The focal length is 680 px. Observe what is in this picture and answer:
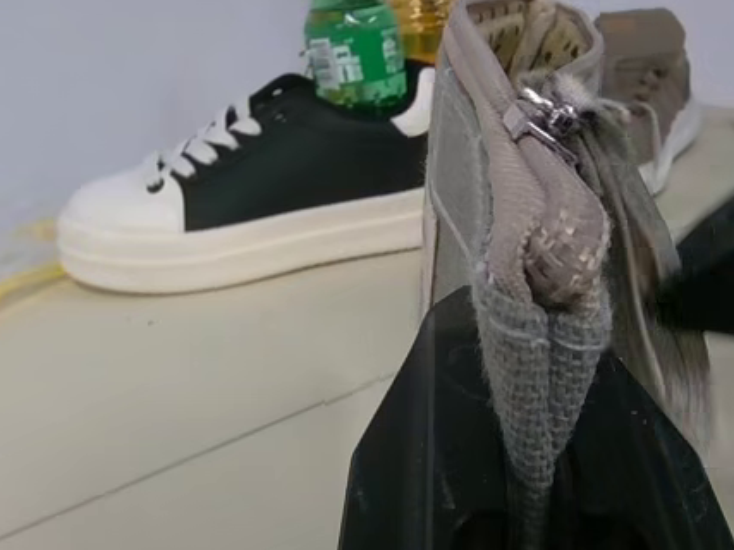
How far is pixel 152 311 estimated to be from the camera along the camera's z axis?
390 mm

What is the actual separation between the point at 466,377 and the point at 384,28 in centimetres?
37.3

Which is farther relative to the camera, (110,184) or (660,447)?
(110,184)

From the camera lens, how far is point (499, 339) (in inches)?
2.41

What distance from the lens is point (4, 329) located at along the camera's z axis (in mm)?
399

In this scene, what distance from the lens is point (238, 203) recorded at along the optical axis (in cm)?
39.2

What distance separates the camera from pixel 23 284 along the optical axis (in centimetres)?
44.6

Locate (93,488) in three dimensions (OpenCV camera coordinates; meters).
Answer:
(-0.099, 0.078, 0.259)

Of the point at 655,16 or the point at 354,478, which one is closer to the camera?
the point at 354,478

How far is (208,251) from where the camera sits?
391mm

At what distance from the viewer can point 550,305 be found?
62mm

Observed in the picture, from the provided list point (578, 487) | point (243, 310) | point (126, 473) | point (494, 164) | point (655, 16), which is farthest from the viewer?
point (655, 16)

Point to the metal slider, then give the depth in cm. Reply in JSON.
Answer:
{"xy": [549, 117], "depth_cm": 9.4}

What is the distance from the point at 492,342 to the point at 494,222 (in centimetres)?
1.3

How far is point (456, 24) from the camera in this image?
12.9 cm

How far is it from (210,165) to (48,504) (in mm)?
203

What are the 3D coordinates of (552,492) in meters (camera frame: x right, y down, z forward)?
(0.017, 0.020, 0.060)

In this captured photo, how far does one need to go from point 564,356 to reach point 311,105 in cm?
36.1
